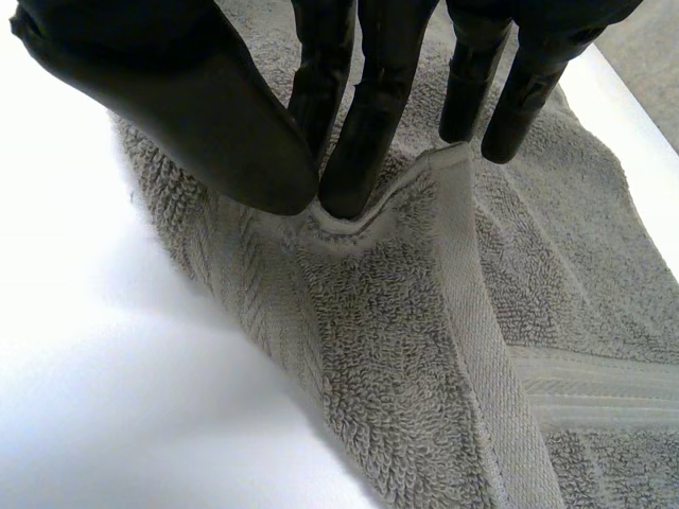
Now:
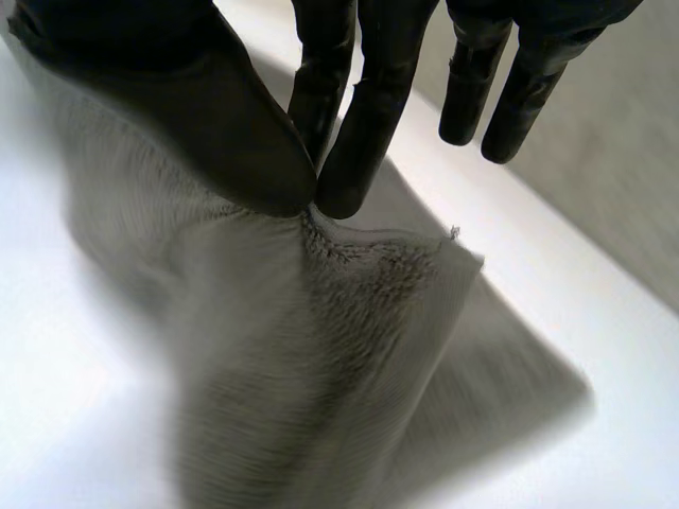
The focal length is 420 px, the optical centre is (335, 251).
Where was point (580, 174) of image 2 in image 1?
out of view
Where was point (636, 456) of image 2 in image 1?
out of view
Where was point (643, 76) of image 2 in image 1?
out of view
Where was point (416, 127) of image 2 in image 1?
[638, 148]
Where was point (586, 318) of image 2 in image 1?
out of view
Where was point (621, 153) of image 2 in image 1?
out of view
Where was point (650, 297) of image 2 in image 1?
out of view
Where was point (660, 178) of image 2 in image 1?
out of view
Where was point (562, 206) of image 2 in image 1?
out of view
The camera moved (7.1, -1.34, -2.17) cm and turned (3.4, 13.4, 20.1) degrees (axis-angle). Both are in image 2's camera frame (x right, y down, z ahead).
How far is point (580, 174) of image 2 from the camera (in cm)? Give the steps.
Same point in image 1: out of view, so can't triangulate
Estimated depth ≈ 59.7 cm
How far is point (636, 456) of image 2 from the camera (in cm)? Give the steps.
Same point in image 1: out of view, so can't triangulate
Estimated depth ≈ 29.0 cm
